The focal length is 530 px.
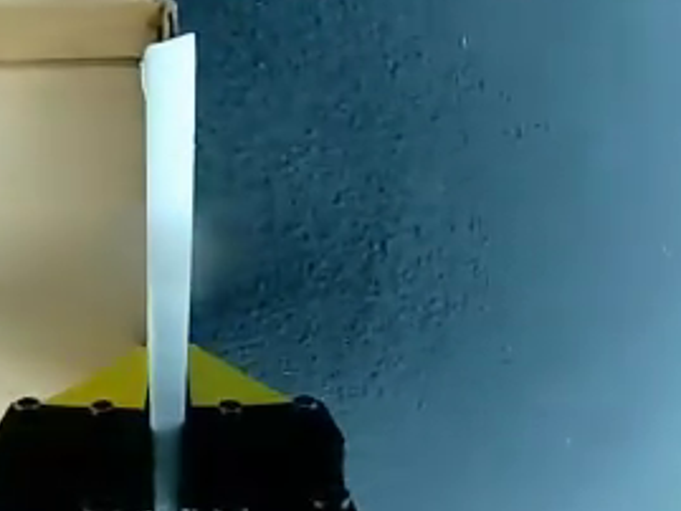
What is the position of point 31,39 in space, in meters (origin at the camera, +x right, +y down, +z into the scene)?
(-0.054, -0.039, 0.078)

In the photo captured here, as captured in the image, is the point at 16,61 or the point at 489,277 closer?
the point at 16,61

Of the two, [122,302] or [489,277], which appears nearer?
[122,302]

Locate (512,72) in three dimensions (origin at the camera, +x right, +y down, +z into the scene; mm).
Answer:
(42, -40, 115)

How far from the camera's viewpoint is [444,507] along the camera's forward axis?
15.9 cm

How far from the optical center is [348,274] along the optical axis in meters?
0.12

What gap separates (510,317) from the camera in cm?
13.8

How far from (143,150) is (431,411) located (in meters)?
0.10

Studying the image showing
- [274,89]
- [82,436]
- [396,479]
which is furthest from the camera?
[396,479]

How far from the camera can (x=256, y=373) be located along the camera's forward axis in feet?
0.39

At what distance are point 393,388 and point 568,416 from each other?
0.08 m

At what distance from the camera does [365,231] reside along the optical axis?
0.376 ft

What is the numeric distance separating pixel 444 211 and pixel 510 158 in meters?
0.02

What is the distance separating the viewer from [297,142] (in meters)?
0.10

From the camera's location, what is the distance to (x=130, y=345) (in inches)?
4.03

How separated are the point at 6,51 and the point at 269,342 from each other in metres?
0.08

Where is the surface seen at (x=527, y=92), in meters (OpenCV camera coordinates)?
(0.047, -0.036, 0.118)

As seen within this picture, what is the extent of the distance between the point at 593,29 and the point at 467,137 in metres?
0.05

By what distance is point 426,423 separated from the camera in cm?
14.1

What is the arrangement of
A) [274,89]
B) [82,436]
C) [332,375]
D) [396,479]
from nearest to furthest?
[82,436], [274,89], [332,375], [396,479]

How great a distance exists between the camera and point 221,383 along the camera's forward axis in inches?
3.44

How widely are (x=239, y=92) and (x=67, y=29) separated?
35 mm

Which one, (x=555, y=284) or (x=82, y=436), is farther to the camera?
(x=555, y=284)
